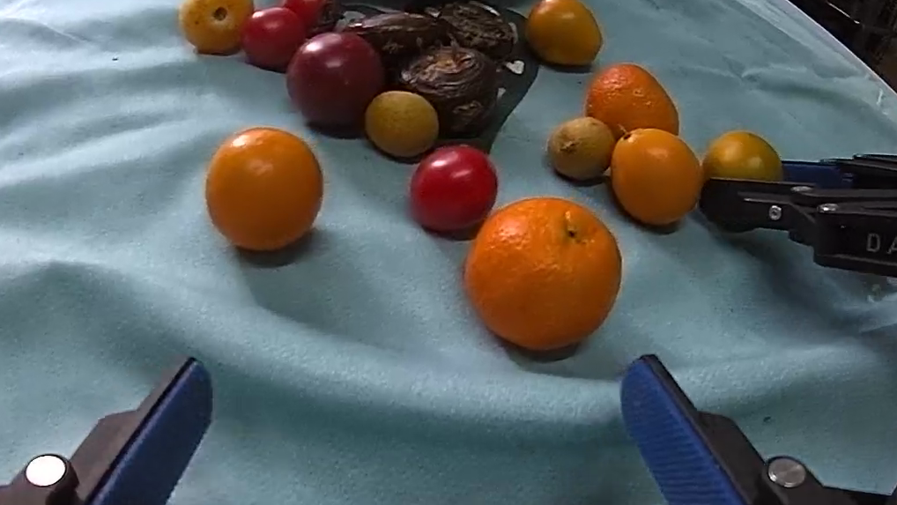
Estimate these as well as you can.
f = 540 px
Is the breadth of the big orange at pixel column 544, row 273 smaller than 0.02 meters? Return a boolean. False
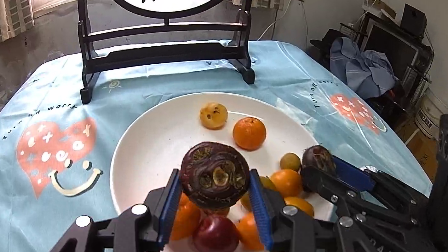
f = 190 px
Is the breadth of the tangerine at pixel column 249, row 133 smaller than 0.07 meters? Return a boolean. True
